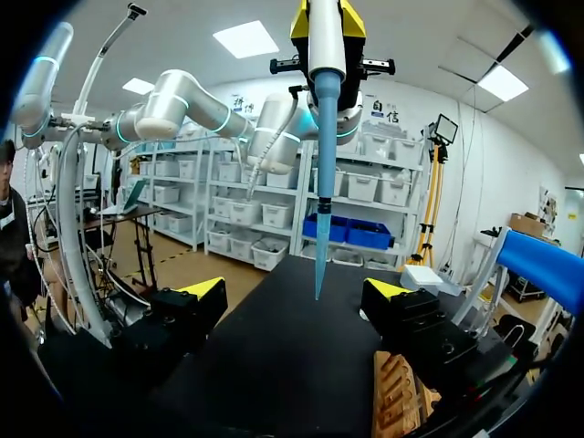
Prompt: What distance separates the point at <389, 155> from the camera (m)?
Response: Relative to the camera, the point at <389, 155> sits at a depth of 1.70 metres.

Prompt: I want to know how far the point at <374, 97> is from the camera. Answer in m.
Response: Along the camera's viewing axis, the point at <374, 97> is 2.01 metres out.

Prompt: Estimate the distance that separates the point at <374, 97> and the point at <244, 82>. Answer in m.
Response: The vector from the point at <374, 97> to the point at <244, 82> has a length of 1.97 metres.

Prompt: What is the distance between the point at <389, 155> and the point at <314, 207>, measured point to point (m)?
Response: distance from the point at <389, 155> to the point at <314, 207> is roughly 1.09 metres

Prompt: ok so the point at <370, 102> and the point at <161, 242>, which one is further away from the camera in this shot
Response: Given the point at <370, 102> and the point at <161, 242>, the farther one from the lens is the point at <161, 242>.

Prompt: camera to the point at <244, 82> distance pls
Answer in m.
Response: Measured from the camera, the point at <244, 82> is 2.45 metres away.

Prompt: distance camera the point at <314, 207>
Answer in m.
Response: Looking through the camera, the point at <314, 207> is about 2.36 metres away.

